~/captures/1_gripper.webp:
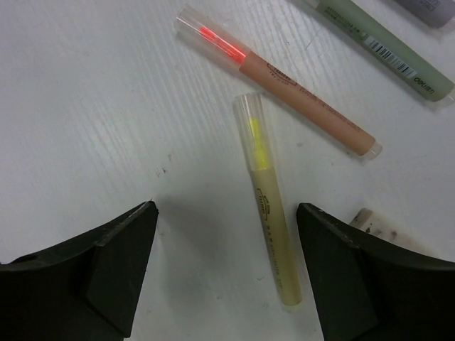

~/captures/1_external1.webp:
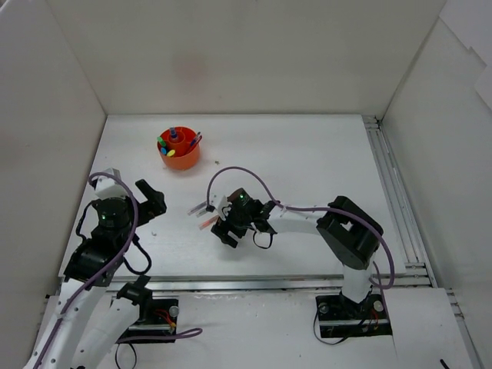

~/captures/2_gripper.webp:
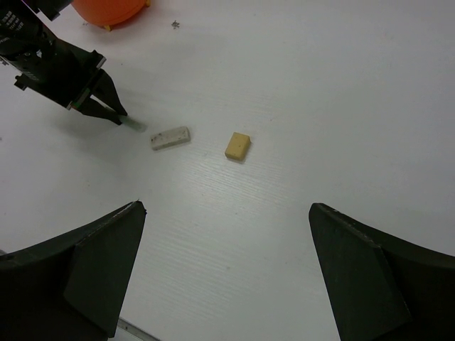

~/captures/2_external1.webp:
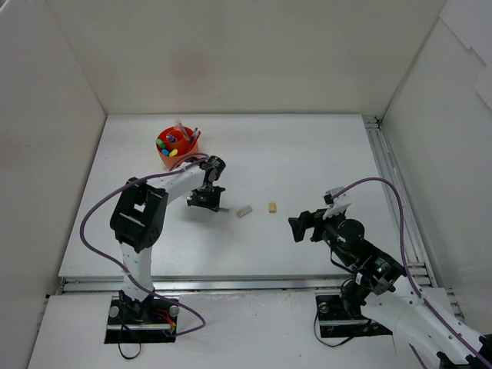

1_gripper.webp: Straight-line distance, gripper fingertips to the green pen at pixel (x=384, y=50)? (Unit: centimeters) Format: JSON {"estimate_cm": 11.0}
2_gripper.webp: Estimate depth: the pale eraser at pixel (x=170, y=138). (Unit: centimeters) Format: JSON {"estimate_cm": 37.7}
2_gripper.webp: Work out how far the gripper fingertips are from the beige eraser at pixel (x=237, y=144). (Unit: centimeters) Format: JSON {"estimate_cm": 20.9}
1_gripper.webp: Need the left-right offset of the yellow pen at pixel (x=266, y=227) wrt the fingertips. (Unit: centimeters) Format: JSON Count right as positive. {"right_cm": 2.2}
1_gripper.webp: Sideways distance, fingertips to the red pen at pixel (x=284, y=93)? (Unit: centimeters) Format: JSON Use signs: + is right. {"right_cm": 2.9}
